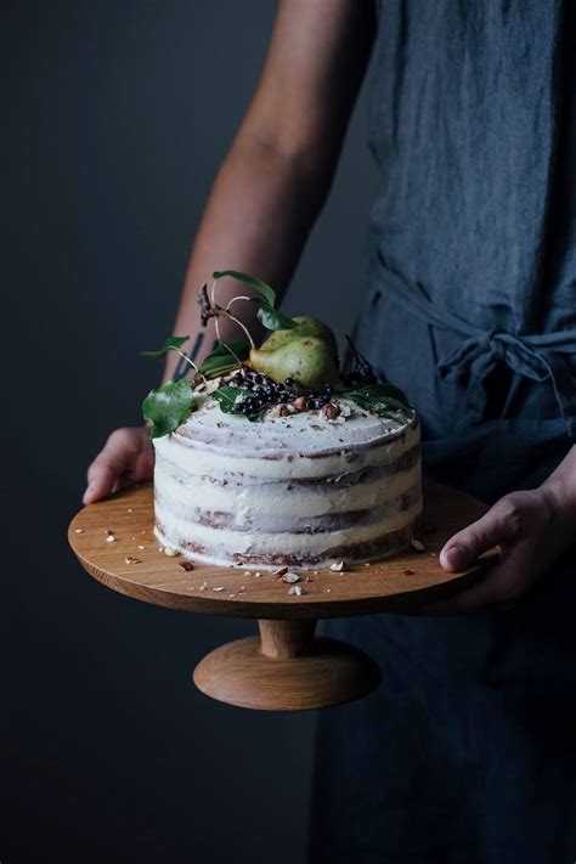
Give me the width of the naked cake near (286, 462), please. Report lengths in meters. No need to be exact. Leave out the unit.
0.2
How long does the round wooden plate near (269, 597) measure from end to end (meters)? No need to be exact. Leave out the unit.
0.3
